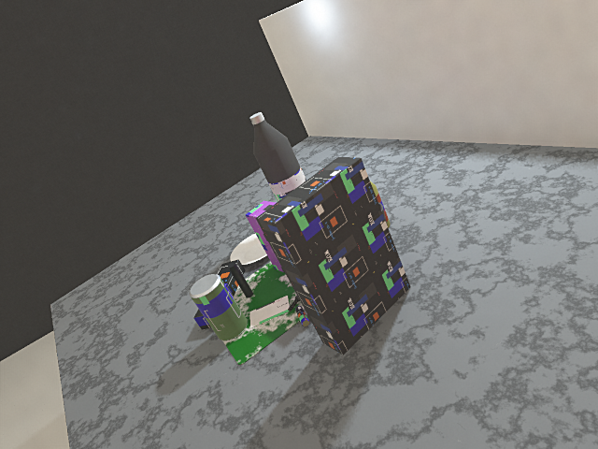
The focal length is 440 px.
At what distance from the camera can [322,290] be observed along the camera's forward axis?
662 mm

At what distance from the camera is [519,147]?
1.030 m

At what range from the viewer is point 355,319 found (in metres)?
0.711

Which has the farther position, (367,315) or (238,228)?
(238,228)

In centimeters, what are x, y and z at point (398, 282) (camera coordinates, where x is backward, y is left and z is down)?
(-75.7, -17.1, 9.9)

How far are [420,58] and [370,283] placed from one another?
0.689 m

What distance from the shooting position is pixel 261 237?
3.165 feet

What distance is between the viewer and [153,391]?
83.2 centimetres

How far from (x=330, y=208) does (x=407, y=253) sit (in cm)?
28.9

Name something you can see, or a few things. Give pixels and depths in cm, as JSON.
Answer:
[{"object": "can", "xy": [219, 307], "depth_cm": 82.5}, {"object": "box", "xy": [336, 252], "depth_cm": 66.6}, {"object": "cylinder", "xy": [240, 280], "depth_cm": 94.3}, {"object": "card", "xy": [269, 311], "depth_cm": 88.8}]

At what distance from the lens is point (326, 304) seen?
0.670 metres

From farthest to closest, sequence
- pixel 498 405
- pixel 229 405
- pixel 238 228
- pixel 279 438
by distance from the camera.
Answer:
pixel 238 228
pixel 229 405
pixel 279 438
pixel 498 405

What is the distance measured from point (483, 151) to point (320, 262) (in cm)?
65.4

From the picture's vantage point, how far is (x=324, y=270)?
2.159 feet

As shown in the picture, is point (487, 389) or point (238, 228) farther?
point (238, 228)

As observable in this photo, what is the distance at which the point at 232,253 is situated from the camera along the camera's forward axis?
1.148 metres

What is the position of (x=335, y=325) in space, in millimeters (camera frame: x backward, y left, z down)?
(-688, -58, 158)

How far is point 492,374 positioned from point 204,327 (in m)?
0.577
